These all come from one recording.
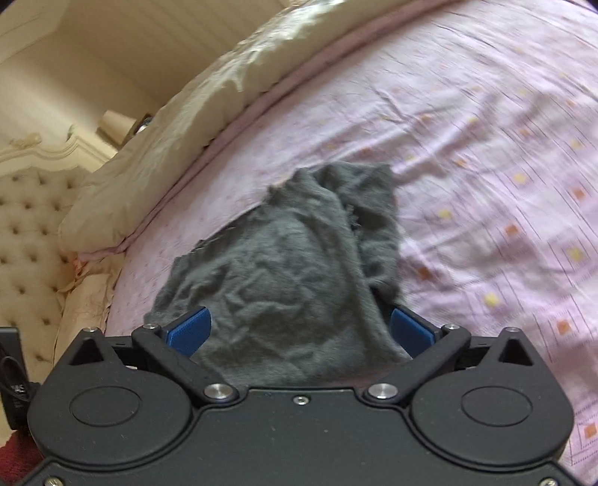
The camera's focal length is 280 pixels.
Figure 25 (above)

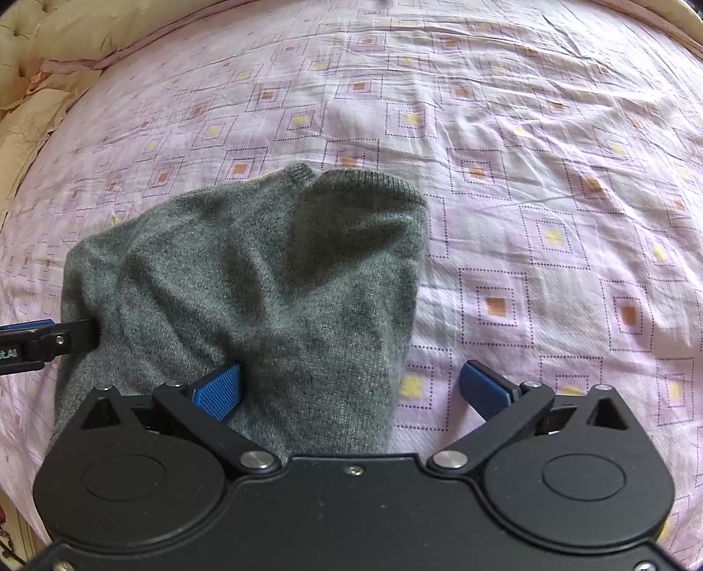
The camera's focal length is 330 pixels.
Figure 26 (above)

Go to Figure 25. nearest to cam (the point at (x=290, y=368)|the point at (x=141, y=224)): point at (x=290, y=368)
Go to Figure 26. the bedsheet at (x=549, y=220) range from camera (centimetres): 16
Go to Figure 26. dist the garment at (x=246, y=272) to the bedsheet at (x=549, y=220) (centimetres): 16
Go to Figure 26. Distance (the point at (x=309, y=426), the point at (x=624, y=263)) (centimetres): 18
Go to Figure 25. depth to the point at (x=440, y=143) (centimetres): 24
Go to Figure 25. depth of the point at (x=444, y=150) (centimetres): 24
